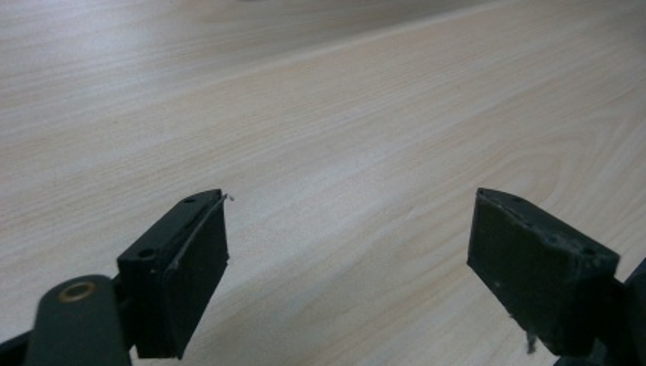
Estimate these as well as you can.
Of pixel <232, 86> and pixel <431, 293>, the more distant from the viewpoint is pixel <232, 86>.
Looking through the camera, pixel <427, 298> is about 14 centimeters away.
Pixel <431, 293> lies at a distance from pixel <340, 333> of about 4 centimeters.
The distance between the camera and pixel <15, 223> comes out to 12 centimeters.
In the comparison between pixel <340, 333> and pixel <343, 144>, the closer to the camera is pixel <340, 333>.
As far as I can tell, pixel <250, 311> is 12 centimeters from the camera.
